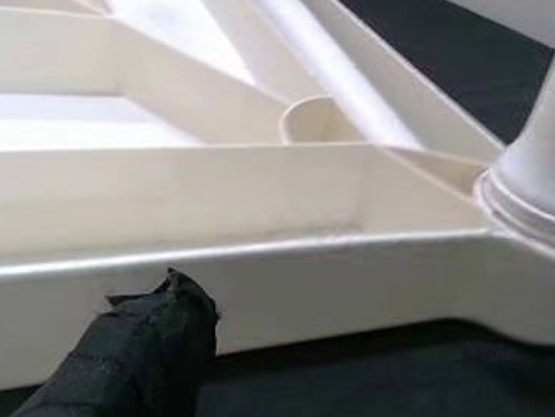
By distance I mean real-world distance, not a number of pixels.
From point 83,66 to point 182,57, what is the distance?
0.147ft

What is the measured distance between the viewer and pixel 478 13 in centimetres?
60.0

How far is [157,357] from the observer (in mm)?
81

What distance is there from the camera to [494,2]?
58.6cm

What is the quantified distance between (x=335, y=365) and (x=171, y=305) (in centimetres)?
10.6

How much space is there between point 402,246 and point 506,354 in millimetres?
61

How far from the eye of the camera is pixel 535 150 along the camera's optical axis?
0.626 feet

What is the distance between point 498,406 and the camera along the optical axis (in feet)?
0.586

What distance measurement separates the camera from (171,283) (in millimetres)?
103

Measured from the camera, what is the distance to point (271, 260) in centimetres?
14.6

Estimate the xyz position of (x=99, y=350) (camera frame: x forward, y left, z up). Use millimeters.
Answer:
(76, 21, -17)

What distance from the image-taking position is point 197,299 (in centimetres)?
9.9

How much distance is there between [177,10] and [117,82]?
12.2 centimetres

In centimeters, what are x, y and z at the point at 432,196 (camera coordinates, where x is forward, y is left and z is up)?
(20.7, -5.2, 0.4)

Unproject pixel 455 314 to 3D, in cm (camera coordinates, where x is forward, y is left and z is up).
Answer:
(20.3, -6.0, -3.6)

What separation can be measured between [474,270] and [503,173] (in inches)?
1.33

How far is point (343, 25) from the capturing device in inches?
12.54

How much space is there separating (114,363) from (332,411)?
0.362 ft
